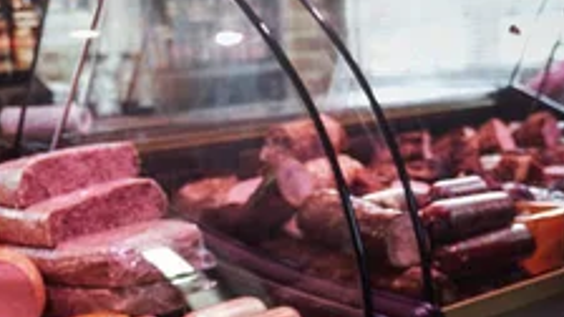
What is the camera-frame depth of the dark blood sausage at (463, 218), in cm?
312.4
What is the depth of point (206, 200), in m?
3.154
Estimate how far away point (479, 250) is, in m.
3.109
